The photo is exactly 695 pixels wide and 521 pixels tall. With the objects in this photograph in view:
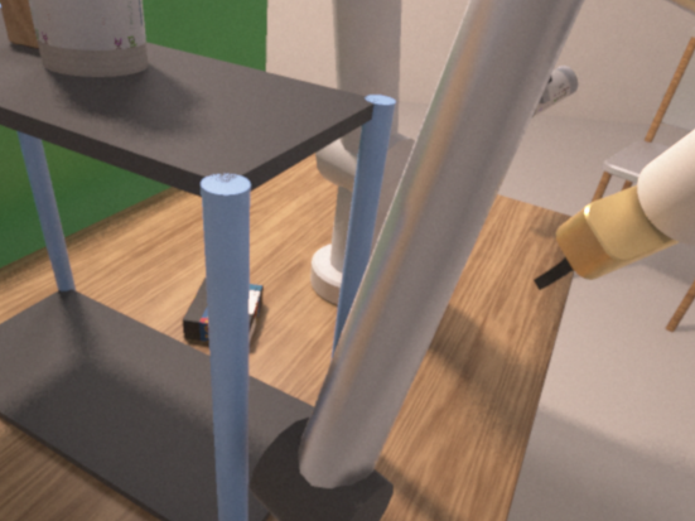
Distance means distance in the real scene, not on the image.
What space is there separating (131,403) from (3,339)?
172 millimetres

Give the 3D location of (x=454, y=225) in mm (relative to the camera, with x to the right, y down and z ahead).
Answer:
(43, -14, 208)

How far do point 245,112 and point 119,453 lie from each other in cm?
32.5

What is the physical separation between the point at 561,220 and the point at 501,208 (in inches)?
4.27

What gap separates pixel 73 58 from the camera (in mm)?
300

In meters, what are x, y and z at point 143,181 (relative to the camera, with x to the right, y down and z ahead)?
(-0.366, -0.142, 0.913)

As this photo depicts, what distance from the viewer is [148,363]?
526mm

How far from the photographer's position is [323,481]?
0.810 ft

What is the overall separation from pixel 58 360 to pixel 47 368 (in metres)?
0.014

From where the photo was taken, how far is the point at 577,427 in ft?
4.438

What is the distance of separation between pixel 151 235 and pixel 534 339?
548 mm

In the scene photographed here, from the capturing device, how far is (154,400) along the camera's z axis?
1.600ft

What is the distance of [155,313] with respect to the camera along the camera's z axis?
0.607 meters

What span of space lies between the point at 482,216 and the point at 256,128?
12.5 centimetres

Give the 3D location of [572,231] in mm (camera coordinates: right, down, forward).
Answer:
(157, -20, 364)

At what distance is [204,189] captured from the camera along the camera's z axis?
0.201m

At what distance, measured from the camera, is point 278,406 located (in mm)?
499

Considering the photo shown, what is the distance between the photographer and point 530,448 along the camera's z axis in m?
1.276
